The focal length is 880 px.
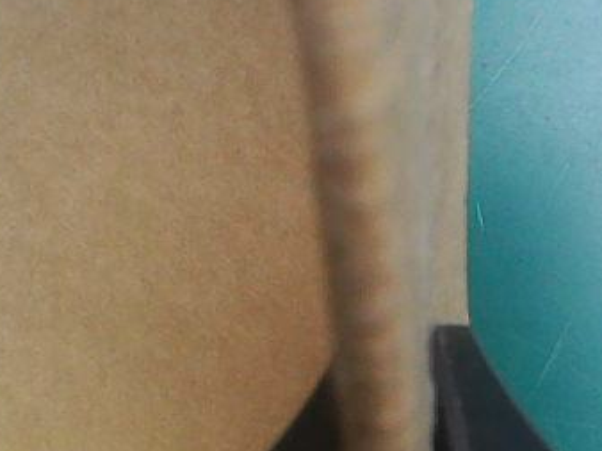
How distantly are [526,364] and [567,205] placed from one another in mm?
58

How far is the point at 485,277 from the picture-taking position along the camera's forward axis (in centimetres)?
31.4

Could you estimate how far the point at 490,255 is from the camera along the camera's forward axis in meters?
0.314

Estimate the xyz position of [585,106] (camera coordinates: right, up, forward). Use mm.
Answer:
(102, 43, 307)

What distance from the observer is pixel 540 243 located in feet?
1.010

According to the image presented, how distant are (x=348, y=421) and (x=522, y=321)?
0.743 ft

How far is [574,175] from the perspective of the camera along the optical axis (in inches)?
12.06

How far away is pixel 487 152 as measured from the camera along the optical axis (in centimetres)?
31.9

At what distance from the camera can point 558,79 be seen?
31.2 cm

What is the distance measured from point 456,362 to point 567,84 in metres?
0.229

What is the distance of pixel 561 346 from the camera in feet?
0.990

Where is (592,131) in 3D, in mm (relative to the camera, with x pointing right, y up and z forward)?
(104, 34, 306)

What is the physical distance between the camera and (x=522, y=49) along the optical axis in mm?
318

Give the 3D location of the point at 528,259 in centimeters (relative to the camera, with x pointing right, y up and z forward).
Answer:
(8.1, -1.2, 30.9)

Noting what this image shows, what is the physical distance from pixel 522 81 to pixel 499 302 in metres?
0.082

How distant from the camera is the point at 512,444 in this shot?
0.290 feet
